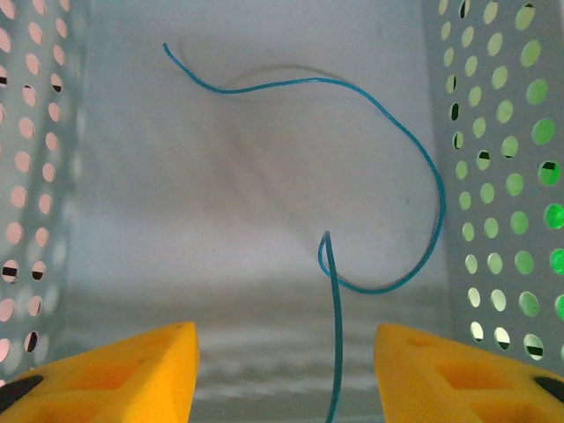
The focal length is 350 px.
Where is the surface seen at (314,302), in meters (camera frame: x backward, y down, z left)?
(-0.170, 0.044, -0.017)

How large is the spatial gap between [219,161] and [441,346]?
135 millimetres

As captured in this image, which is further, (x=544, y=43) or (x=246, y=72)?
(x=246, y=72)

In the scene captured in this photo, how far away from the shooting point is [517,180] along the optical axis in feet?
0.43

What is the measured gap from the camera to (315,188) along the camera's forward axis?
178 millimetres

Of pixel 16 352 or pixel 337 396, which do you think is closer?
pixel 16 352

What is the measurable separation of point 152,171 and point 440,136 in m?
0.15

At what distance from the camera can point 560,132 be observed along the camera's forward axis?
11.2 centimetres

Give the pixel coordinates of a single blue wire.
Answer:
(441, 189)

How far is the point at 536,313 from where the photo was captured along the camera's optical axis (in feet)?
0.40

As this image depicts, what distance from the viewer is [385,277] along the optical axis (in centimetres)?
17.3

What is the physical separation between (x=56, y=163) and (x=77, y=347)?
8.9 cm

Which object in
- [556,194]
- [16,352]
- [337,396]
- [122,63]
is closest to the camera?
[556,194]

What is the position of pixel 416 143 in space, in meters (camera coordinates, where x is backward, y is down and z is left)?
(-0.182, -0.037, -0.071)

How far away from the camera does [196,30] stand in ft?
0.63

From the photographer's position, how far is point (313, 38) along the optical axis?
0.19 metres

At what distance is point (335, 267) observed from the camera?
173 mm

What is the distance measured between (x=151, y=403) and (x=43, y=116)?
151 millimetres
